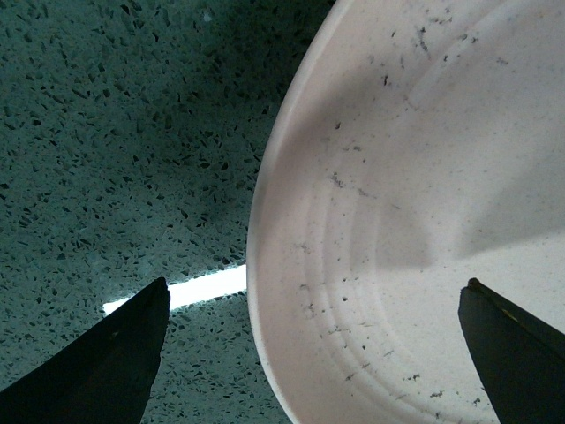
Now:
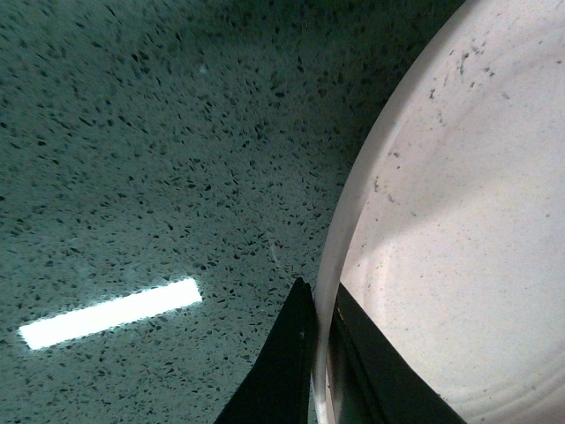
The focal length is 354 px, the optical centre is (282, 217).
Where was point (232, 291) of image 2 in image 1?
hidden
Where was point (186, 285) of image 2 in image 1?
[208, 281]
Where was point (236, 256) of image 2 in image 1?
hidden
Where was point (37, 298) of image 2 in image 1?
[55, 292]
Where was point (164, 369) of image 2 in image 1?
[192, 372]
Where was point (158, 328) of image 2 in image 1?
[181, 327]
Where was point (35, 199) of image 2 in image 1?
[40, 186]
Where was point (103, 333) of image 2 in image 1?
hidden
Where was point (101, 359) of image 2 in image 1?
hidden
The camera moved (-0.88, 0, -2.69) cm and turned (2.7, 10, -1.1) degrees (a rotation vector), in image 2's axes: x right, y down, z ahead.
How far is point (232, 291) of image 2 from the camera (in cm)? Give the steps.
Match in image 1: hidden, so can't triangulate
Depth by eye ≈ 14.9 cm
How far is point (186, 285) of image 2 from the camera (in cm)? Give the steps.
Match in image 1: (208, 281)
Lens distortion: small
With the camera's turn undone = (208, 281) rotated by (-2.7, -10, 1.1) degrees = (138, 300)
Shift in x = 138 - 186 = -48 px
Pixels from centre = 138 - 282 = -144 px
Depth = (focal length * move right - pixels from centre * move ahead) / shift = (354 * (-0.88) - (-144) * (-2.69)) / (-48) = (-311.52 - 387.36) / (-48) = -698.88 / (-48) = 14.6 cm
